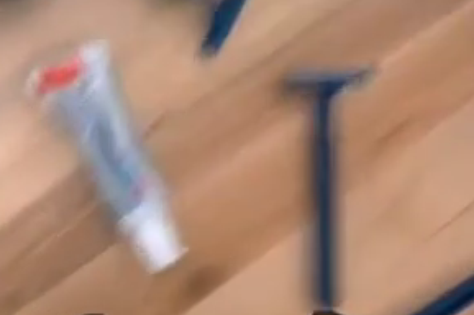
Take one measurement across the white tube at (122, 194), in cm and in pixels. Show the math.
Real size ≈ 9.8 cm
Opposite edges: (66, 60), (154, 271)
Size in the image = sqrt((154 - 66)^2 + (271 - 60)^2) = 229 px
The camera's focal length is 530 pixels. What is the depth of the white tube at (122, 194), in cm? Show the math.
Distance = focal length * real size / size in the image = 530 * 9.8 / 229 = 22.7 cm
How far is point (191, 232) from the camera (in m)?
0.244
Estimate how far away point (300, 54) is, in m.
0.260
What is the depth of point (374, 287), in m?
0.262
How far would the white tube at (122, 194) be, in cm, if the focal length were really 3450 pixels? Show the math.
Distance = focal length * real size / size in the image = 3450 * 9.8 / 229 = 147.6 cm
